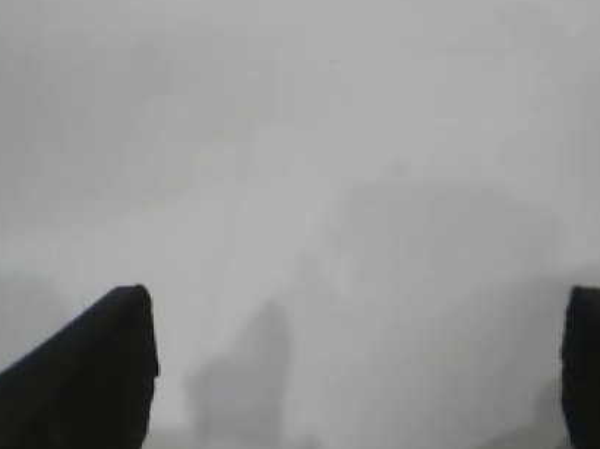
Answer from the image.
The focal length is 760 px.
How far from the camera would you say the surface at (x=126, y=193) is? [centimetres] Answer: approximately 28.1 centimetres
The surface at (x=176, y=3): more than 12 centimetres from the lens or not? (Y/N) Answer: Y
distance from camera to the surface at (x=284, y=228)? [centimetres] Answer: approximately 29.4 centimetres
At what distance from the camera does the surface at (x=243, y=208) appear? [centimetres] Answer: approximately 29.1 centimetres
